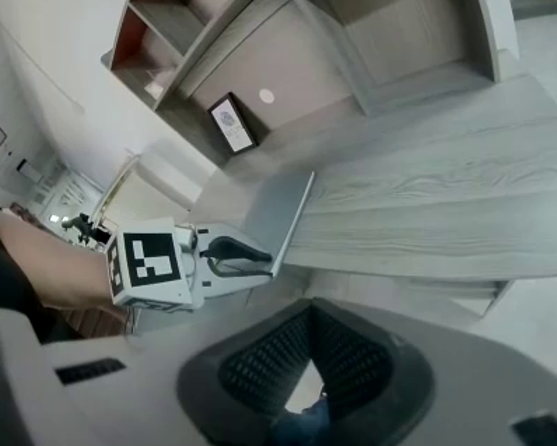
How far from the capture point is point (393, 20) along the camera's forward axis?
0.871 ft

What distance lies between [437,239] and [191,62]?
0.662 metres

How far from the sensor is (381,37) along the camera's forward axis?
30.8 cm

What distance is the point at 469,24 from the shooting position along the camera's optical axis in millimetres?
180

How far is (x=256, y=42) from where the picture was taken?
42.8 cm

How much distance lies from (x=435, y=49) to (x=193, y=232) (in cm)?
55.8

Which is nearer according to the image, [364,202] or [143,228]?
[143,228]

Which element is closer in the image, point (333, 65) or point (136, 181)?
point (333, 65)

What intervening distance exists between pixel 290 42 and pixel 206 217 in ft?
1.815

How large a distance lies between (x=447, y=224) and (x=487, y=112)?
200mm

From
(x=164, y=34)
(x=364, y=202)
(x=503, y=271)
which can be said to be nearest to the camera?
(x=503, y=271)

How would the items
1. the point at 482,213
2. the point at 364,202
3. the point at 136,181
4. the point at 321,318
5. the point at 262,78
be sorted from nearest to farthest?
the point at 321,318 < the point at 482,213 < the point at 364,202 < the point at 262,78 < the point at 136,181

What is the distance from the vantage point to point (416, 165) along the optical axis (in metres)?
0.248

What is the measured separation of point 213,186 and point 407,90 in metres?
0.700

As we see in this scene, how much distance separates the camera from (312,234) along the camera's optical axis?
12.76 inches

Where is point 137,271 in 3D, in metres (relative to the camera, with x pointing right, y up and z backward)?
(-0.128, -0.046, -0.179)

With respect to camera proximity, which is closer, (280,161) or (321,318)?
(321,318)

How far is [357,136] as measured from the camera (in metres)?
0.368

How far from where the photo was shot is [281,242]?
35.0 cm

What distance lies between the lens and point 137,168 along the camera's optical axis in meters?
1.466

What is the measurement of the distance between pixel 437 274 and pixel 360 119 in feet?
1.147

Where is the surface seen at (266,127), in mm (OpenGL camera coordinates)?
(-49, 336, -706)

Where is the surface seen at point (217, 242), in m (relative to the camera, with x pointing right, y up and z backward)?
(-0.080, -0.026, -0.280)
